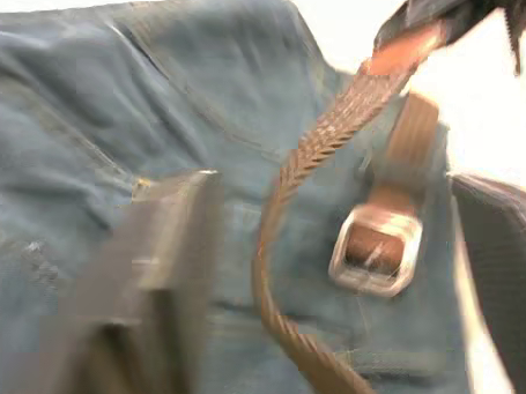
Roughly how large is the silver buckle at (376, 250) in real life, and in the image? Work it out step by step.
Actual size ≈ 4.8 cm
Endpoints: (365, 291), (387, 211)
Size in pixels = √((387 - 365)² + (291 - 211)²) = 83 px
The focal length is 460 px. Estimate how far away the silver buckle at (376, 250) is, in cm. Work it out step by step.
Distance = focal length · actual size / size in pixels = 460 · 4.8 / 83 = 26.6 cm
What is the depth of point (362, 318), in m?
0.24
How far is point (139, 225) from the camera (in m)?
0.07
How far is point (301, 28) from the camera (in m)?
0.39
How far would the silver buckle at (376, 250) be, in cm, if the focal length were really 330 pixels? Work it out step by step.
Distance = focal length · actual size / size in pixels = 330 · 4.8 / 83 = 19.1 cm
